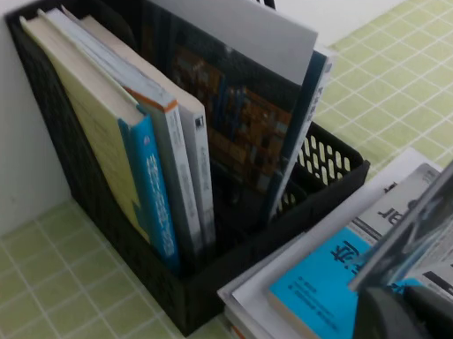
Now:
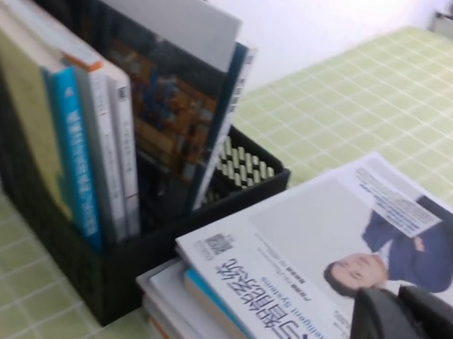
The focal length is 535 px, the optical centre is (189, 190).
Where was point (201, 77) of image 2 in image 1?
[275, 89]
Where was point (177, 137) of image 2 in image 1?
[250, 148]
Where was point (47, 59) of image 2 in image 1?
[123, 107]
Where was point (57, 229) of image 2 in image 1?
[134, 246]
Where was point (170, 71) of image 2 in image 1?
[240, 81]
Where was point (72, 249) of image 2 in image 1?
[152, 267]
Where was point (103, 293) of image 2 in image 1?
[187, 312]
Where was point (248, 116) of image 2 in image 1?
hidden
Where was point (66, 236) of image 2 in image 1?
[144, 254]
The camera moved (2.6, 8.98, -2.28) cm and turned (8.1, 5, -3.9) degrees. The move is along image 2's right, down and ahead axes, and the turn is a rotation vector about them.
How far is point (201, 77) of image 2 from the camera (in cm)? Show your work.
In image 1: (275, 89)
Lens distortion: small
With the camera's turn undone = (275, 89) rotated by (-8.1, -5, 3.9) degrees = (231, 171)
Parallax in y = 171 - 77 = 94 px
Pixels from centre = 171 - 190 = -19 px
Depth = (focal length × move down - pixels from centre × move ahead) / parallax = (535 × 8.98 - (-19) × (-2.28)) / 94 = (4804.3 - 43.32) / 94 = 4760.98 / 94 = 50.6 cm
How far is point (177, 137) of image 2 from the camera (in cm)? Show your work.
In image 1: (250, 148)
Lens distortion: small
With the camera's turn undone = (250, 148) rotated by (-8.1, -5, 3.9) degrees = (203, 226)
Parallax in y = 226 - 137 = 89 px
Pixels from centre = 226 - 190 = 36 px
Depth = (focal length × move down - pixels from centre × move ahead) / parallax = (535 × 8.98 - 36 × (-2.28)) / 89 = (4804.3 - (-82.08)) / 89 = 4886.38 / 89 = 54.9 cm
